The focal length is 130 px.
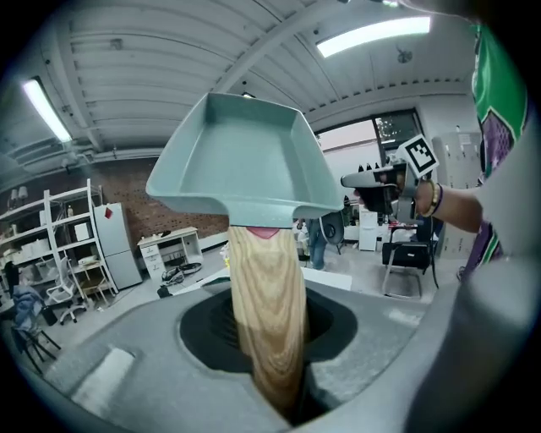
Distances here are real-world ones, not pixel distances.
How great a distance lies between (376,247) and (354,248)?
41.1 cm

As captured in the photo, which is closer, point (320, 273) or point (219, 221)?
point (320, 273)

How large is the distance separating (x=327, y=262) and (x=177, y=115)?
3.676 meters

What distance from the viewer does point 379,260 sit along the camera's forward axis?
5.096 feet

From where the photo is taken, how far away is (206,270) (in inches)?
86.88

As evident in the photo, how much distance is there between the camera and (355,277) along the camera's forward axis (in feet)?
4.557

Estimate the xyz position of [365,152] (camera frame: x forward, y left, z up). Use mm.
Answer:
(2174, -2082, 1313)

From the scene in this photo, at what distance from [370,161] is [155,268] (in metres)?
4.857

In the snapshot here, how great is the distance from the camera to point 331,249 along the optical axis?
230.1 cm

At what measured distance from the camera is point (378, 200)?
8.31 inches

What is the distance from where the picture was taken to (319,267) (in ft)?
5.771

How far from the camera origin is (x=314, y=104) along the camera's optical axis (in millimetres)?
2035

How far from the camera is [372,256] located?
5.604 feet

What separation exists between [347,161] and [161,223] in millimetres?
4461

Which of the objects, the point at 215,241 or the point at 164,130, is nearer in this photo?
the point at 164,130

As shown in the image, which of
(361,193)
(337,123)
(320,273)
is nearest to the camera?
(361,193)

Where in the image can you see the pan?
(246,161)

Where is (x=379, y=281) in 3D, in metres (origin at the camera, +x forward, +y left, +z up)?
(1.168, -1.385, -0.828)
